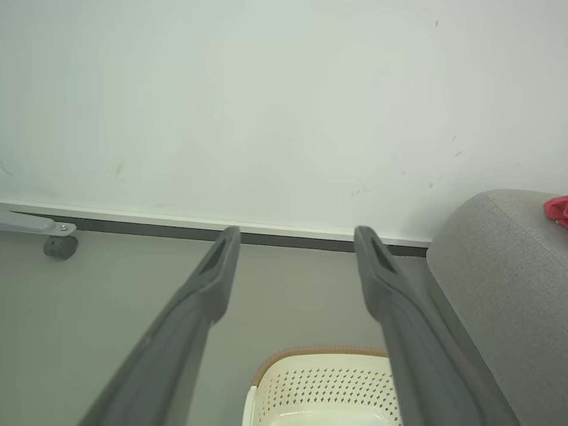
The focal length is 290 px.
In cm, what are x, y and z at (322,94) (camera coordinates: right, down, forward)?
(8.1, -24.5, 59.5)

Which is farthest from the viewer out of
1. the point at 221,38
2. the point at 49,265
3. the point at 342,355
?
the point at 49,265

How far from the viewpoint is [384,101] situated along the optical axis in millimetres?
609

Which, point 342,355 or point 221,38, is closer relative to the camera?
point 342,355

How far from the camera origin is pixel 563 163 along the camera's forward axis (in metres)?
0.716

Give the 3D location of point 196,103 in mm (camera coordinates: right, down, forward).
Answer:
(-175, -220, 590)

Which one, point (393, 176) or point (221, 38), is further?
point (393, 176)

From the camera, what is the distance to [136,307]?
59.0 centimetres

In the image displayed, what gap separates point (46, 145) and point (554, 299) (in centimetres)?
98.5

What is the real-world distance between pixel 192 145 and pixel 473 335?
69.8 cm

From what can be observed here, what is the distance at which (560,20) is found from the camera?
53.0 centimetres

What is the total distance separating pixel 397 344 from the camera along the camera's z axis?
0.072m

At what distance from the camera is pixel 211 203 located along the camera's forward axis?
72.0 centimetres

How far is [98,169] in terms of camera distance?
2.137 feet

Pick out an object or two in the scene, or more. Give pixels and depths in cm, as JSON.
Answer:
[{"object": "basket", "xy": [325, 388], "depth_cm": 47.2}]

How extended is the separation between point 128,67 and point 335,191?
1.670 feet

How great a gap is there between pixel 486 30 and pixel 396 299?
0.705 m

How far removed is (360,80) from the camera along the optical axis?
58.3cm
